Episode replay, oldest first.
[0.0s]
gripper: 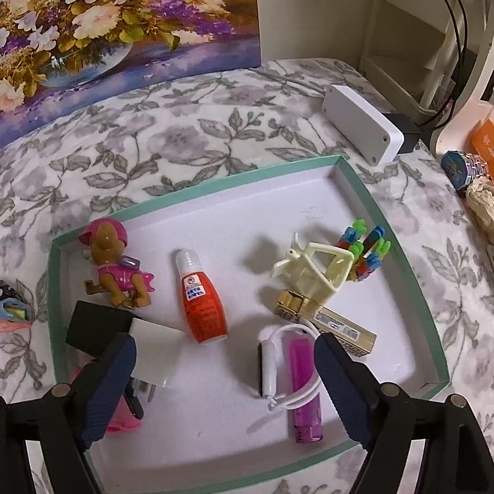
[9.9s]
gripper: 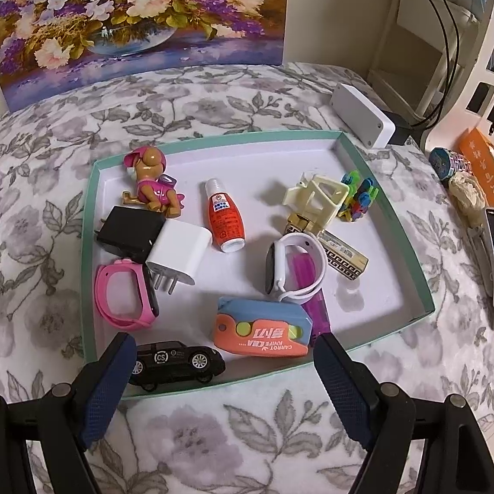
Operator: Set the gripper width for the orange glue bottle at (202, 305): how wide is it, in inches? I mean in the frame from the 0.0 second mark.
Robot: 1.1 inches
